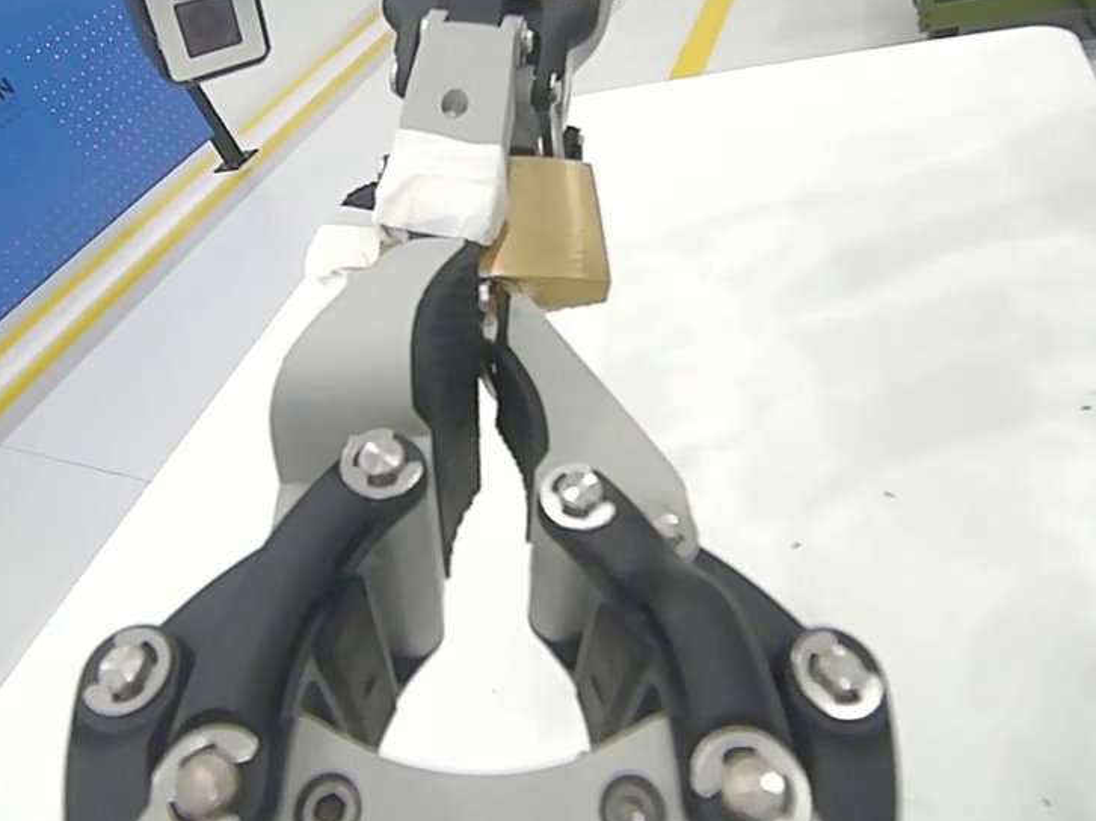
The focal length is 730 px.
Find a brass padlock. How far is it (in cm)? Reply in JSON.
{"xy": [548, 249], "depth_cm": 13.8}
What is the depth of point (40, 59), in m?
2.06
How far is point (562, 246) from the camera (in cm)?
13.9
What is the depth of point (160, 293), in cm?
209.8
